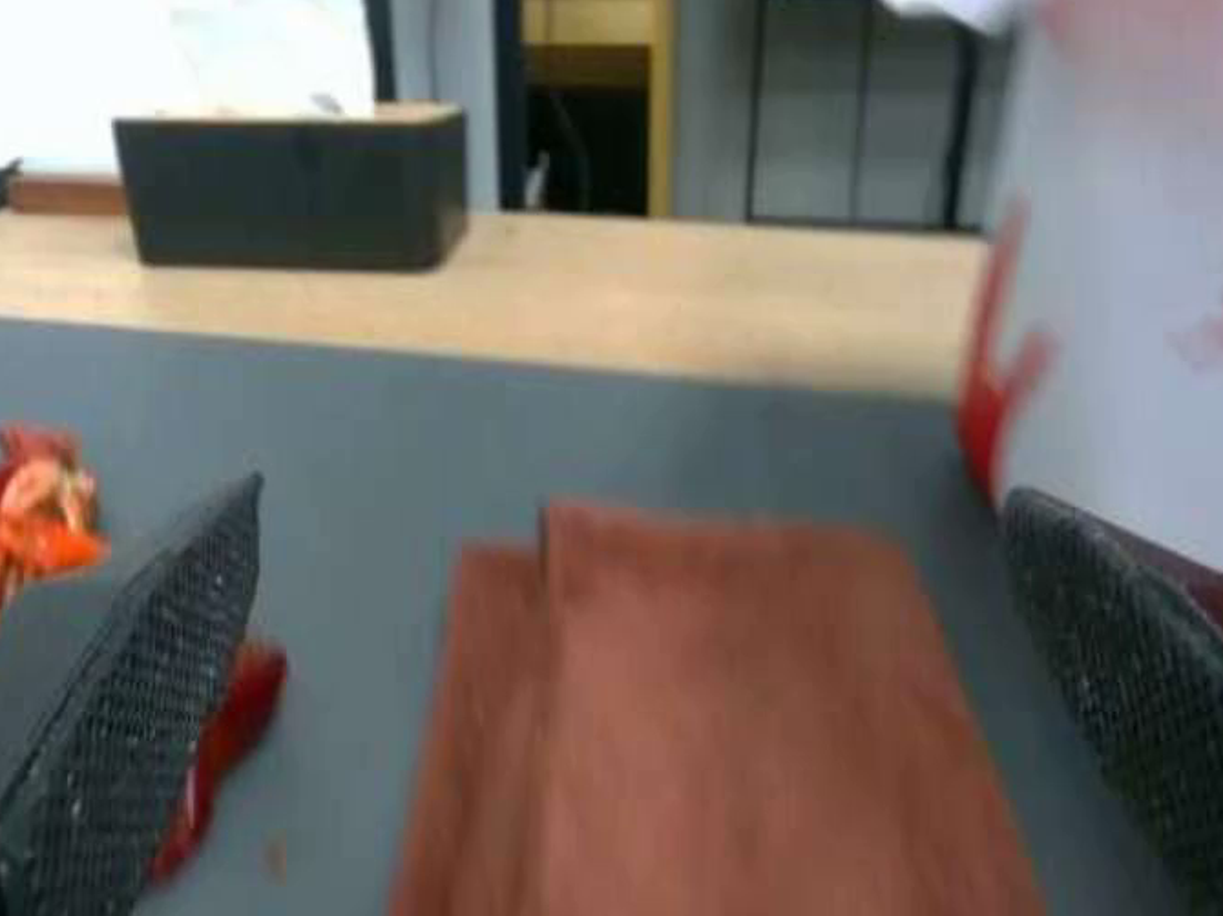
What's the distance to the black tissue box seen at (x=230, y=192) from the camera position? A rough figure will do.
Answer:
Its depth is about 24 inches.
